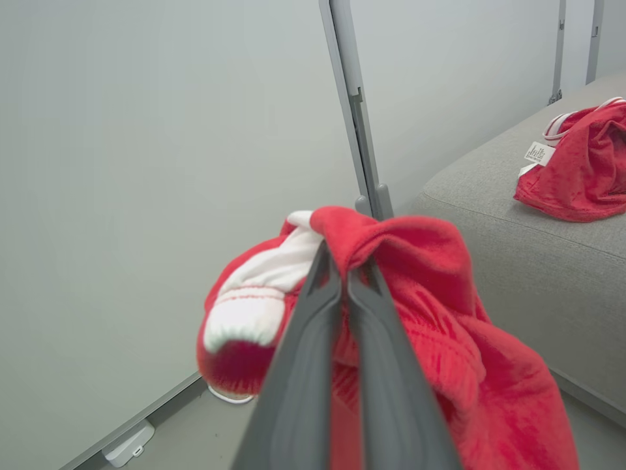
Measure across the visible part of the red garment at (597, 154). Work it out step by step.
Real size ≈ 15.3 cm
Endpoints: (567, 220), (623, 100)
Apparent size = √((623 - 567)² + (220 - 100)²) = 132 px
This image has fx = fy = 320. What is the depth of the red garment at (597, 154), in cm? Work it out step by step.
Depth = focal length × real size / apparent size = 320 × 15.3 / 132 = 37.1 cm
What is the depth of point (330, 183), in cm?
77.1
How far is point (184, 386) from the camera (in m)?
0.671
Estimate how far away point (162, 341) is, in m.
0.616
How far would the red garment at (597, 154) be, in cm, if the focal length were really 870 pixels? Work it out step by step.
Depth = focal length × real size / apparent size = 870 × 15.3 / 132 = 100.8 cm
